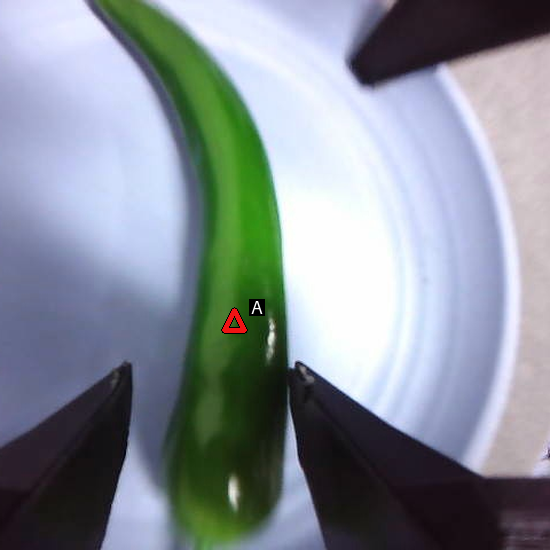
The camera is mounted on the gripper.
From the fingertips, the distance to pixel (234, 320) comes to 3 centimeters.
